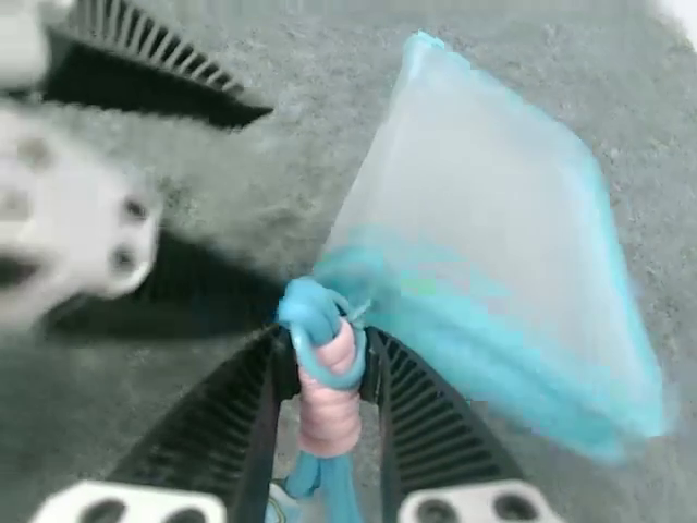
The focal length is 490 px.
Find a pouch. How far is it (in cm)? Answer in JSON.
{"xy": [491, 274], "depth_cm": 24.3}
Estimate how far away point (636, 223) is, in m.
0.32
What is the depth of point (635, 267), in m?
0.31
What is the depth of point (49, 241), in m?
0.09
